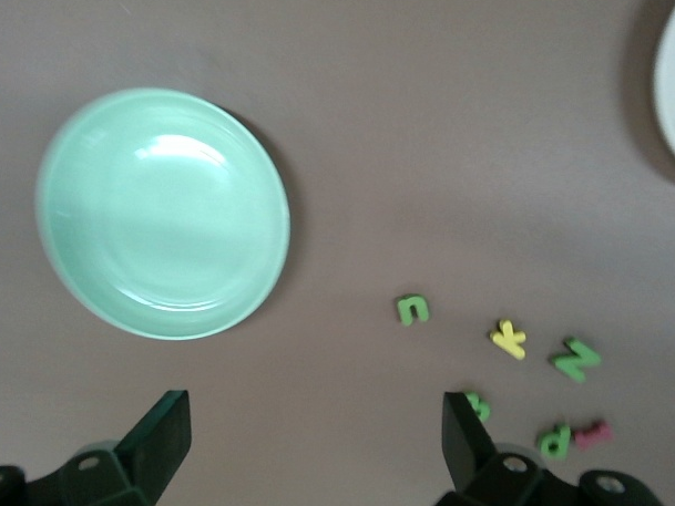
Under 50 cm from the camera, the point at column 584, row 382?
Yes.
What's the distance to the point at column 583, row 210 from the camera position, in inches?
13.9 in.
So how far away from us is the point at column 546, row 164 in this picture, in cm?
34.6 cm.
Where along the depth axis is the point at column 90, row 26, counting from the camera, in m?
0.336 m.
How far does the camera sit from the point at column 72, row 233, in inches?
14.1 in.
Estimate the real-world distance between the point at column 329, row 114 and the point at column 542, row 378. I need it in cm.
29.9 cm.
